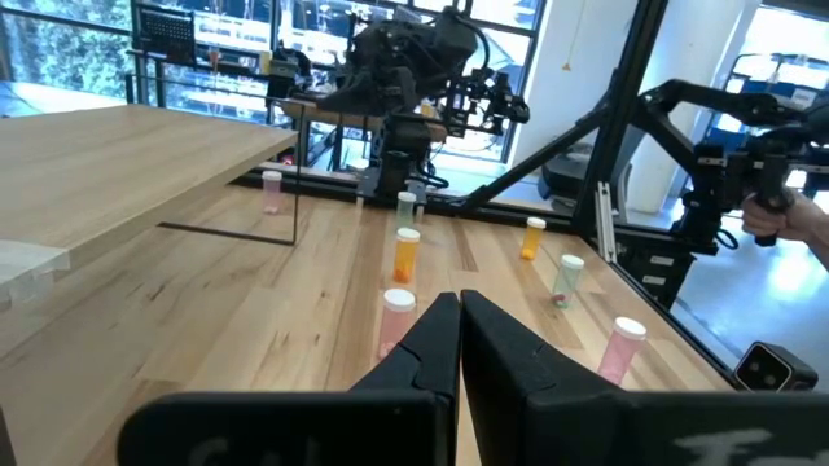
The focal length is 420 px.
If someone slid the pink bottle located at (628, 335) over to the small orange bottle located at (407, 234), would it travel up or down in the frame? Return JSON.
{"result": "up"}
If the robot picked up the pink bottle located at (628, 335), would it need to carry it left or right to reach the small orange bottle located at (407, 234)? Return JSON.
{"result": "left"}
